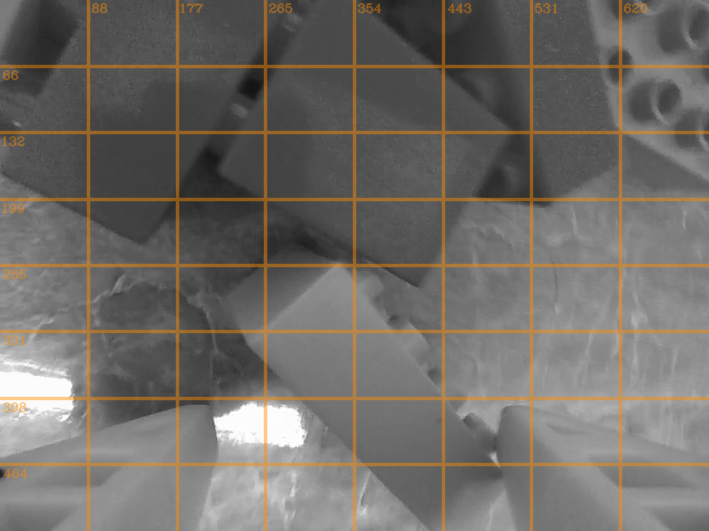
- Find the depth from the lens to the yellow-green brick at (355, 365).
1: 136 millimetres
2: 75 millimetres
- 2
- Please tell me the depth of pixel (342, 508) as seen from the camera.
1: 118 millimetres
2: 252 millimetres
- 1
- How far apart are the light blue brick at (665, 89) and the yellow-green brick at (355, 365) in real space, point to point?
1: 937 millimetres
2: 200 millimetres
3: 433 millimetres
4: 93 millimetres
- 4
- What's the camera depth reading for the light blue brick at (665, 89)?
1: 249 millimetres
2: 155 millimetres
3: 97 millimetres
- 3
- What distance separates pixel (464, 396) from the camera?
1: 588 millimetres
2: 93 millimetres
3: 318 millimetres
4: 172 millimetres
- 2
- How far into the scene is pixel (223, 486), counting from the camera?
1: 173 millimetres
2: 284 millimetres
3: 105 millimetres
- 3
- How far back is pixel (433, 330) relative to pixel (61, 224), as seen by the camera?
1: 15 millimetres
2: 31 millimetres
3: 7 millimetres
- 2
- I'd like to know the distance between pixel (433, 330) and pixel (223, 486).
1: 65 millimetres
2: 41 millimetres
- 1
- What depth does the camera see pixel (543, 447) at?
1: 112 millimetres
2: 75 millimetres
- 2
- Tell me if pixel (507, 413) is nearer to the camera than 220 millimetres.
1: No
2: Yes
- 2
